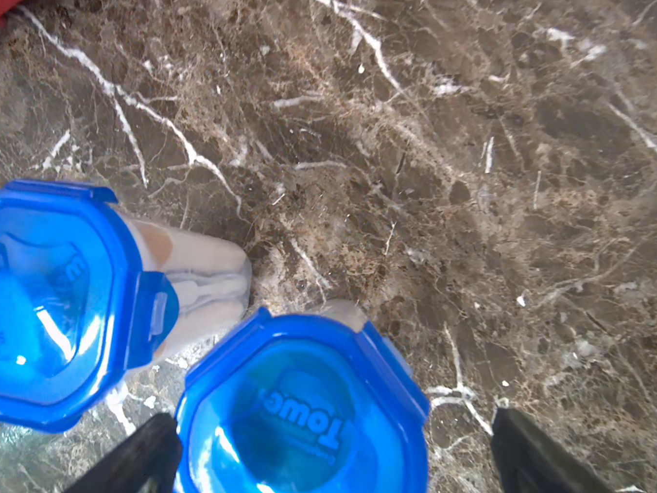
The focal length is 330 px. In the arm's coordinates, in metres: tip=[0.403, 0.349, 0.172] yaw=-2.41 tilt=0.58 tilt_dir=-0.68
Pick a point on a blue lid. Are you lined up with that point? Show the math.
Blue lid: at (39, 336)
Going straight down, the gripper lands at: (339, 414)
Gap right in the image ≈ -0.112 m
Gap up in the image ≈ 0.019 m
Image right, in the arm's axes = (cos(yaw), sin(yaw)) = (cos(-2.41), sin(-2.41)) = (-0.744, -0.668)
Image up, in the arm's axes = (-sin(yaw), cos(yaw)) = (0.668, -0.744)
Move = gap right × image right + gap up × image up = -0.112 × (-0.744, -0.668) + 0.019 × (0.668, -0.744) = (0.096, 0.061) m
Goal = tip + move = (0.403, 0.349) + (0.096, 0.061) = (0.499, 0.410) m
Length of the move = √(0.096² + 0.061²) = 0.114 m
Lined up (within 0.02 m)? 0.114 ≥ 0.02, so no
